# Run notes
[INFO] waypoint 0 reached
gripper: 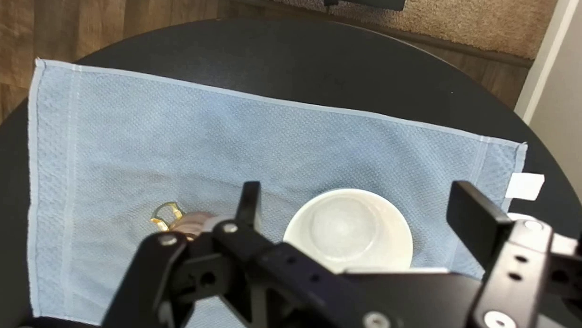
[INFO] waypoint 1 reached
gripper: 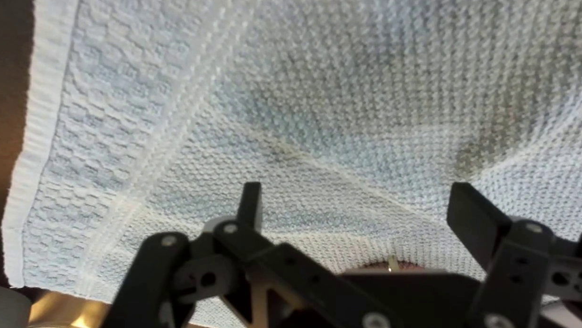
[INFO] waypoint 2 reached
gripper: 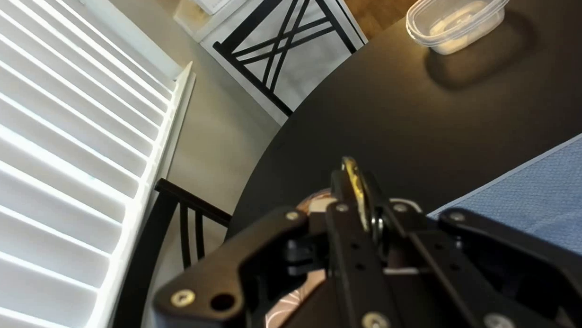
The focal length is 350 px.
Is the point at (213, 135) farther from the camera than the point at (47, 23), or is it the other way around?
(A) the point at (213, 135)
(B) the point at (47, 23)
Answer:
(A)
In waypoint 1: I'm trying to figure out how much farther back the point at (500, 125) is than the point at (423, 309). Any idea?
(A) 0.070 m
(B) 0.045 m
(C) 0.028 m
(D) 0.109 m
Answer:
(A)
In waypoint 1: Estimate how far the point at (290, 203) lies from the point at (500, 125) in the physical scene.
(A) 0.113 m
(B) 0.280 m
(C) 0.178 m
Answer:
(A)
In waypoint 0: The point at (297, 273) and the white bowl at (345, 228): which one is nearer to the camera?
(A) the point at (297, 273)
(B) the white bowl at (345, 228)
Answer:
(A)
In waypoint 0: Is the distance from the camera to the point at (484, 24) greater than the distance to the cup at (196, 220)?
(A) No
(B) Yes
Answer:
(B)
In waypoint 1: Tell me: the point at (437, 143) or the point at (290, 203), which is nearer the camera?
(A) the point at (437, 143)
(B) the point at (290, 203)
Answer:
(A)
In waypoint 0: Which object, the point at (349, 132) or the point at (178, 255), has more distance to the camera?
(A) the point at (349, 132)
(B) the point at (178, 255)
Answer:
(A)
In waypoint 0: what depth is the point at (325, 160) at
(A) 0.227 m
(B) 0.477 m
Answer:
(B)
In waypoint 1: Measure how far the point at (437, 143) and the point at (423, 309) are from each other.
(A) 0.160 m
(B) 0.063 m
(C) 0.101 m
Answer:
(C)
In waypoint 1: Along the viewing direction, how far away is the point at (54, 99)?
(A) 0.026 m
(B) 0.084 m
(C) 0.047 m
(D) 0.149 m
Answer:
(D)
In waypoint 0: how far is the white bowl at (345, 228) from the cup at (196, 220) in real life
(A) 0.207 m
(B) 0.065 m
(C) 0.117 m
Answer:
(A)
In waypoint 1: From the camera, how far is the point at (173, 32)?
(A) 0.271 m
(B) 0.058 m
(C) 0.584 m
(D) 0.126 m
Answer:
(D)
